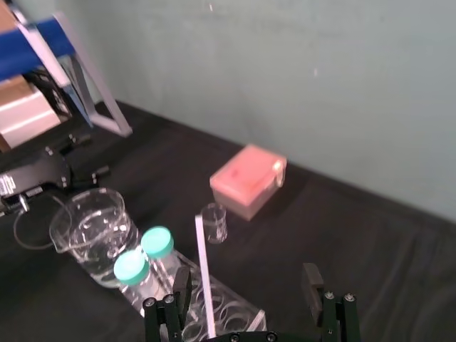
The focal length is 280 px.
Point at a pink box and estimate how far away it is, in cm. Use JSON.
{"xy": [243, 185], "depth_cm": 45.8}
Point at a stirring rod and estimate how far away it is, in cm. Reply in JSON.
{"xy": [198, 220], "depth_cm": 26.8}
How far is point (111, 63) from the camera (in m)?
1.266
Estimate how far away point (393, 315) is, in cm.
34.0
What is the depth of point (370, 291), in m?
0.364
